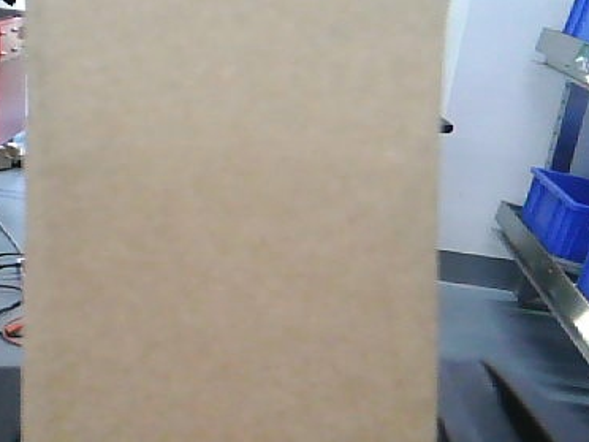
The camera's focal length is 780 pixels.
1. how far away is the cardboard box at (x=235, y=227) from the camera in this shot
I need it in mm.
85
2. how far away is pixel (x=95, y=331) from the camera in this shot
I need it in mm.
83
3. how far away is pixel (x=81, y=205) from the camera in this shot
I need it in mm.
82
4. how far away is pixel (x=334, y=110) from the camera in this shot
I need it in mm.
85
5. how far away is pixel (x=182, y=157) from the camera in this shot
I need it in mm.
84
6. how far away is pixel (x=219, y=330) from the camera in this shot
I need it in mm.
85
